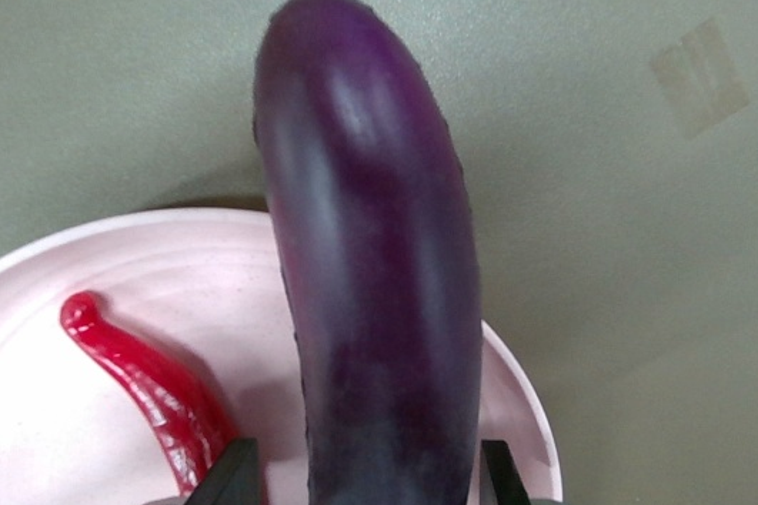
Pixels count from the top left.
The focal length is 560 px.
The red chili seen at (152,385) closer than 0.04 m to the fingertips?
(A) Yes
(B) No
(B) No
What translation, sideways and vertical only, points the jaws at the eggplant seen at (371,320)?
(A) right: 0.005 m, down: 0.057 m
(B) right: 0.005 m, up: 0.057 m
(B) right: 0.005 m, up: 0.057 m
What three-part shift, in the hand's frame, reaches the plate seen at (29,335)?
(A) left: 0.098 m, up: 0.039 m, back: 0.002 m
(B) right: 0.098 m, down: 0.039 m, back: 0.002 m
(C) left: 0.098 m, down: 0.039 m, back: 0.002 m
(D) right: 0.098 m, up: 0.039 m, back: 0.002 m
(A) left: 0.098 m, up: 0.039 m, back: 0.002 m
